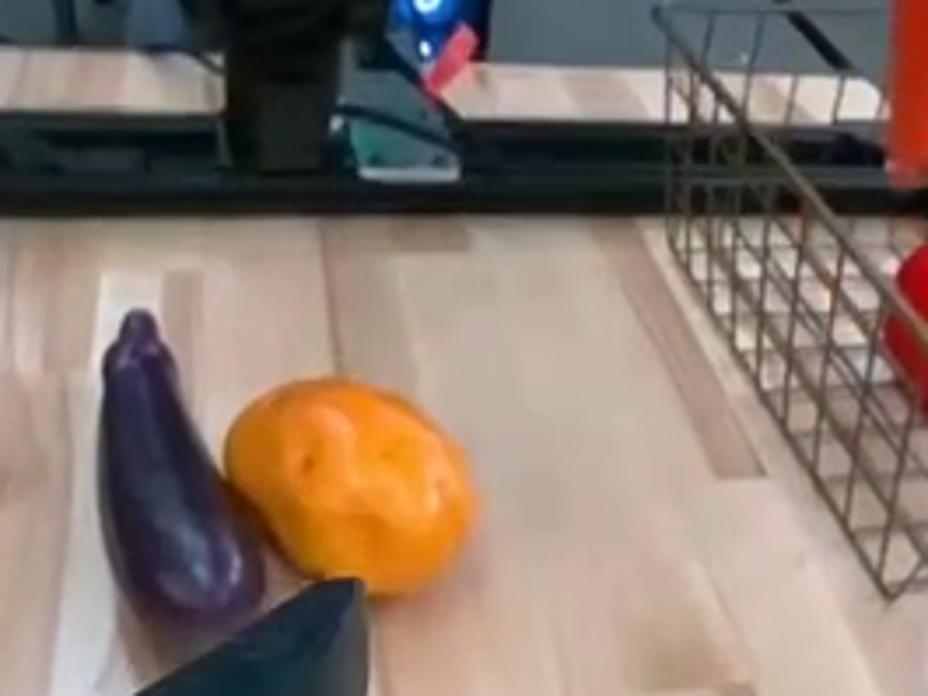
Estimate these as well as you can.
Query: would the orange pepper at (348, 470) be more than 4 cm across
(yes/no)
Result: yes
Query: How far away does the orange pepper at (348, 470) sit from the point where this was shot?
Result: Around 35.8 cm.
